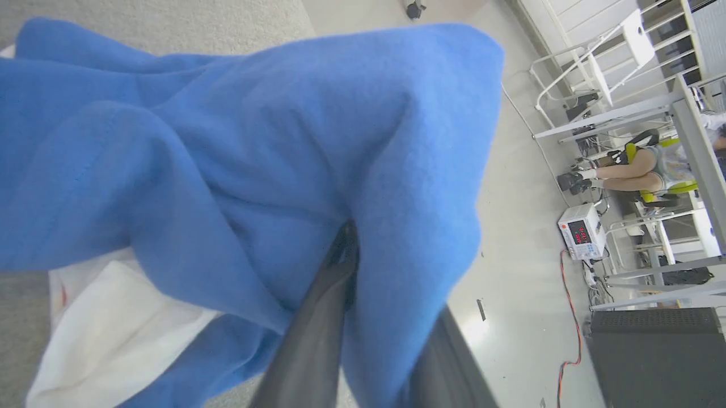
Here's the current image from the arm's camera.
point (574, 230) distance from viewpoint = 6 feet
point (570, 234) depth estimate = 6 feet
